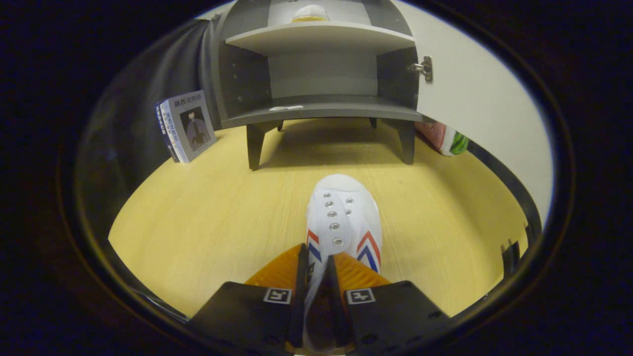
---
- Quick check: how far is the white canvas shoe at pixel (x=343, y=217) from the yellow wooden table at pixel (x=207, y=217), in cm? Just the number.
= 20.4
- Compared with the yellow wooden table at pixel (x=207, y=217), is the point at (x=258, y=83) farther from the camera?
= Yes.
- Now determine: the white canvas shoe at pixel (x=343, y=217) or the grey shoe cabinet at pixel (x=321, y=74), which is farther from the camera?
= grey shoe cabinet
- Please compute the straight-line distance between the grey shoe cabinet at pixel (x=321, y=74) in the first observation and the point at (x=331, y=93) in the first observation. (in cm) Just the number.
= 7.7
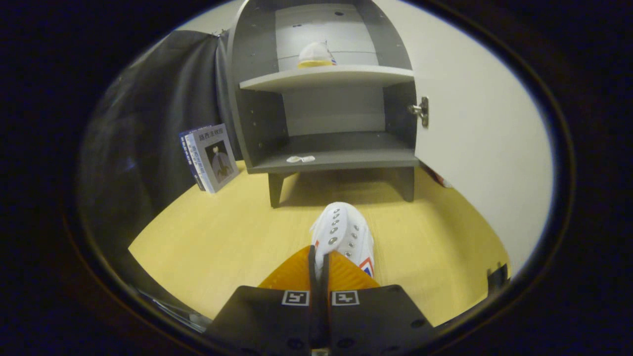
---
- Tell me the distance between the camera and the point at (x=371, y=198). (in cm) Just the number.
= 35.0
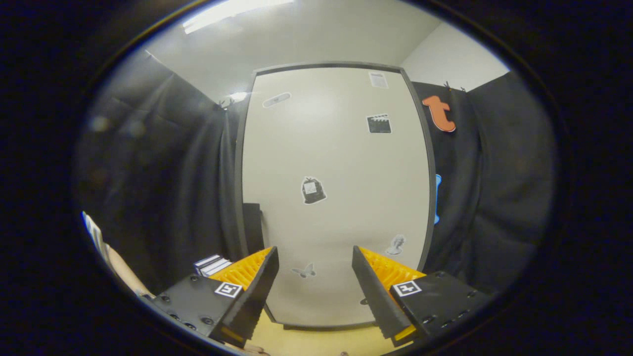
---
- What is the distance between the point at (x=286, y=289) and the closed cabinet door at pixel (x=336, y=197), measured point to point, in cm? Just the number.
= 22.7
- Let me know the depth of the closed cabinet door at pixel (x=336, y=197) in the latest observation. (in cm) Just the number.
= 24.7
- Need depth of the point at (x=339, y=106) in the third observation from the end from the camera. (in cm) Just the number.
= 22.4
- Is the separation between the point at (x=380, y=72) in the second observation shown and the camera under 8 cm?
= No.
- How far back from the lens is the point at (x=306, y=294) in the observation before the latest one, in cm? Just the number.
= 6.6
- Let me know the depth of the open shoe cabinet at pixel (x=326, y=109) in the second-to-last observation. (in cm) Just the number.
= 47.1
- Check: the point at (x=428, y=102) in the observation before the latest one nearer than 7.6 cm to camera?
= No.
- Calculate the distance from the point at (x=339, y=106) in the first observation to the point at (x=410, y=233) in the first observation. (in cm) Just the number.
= 23.0
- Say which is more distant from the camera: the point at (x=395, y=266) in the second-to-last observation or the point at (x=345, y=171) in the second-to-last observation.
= point at (x=345, y=171) in the second-to-last observation
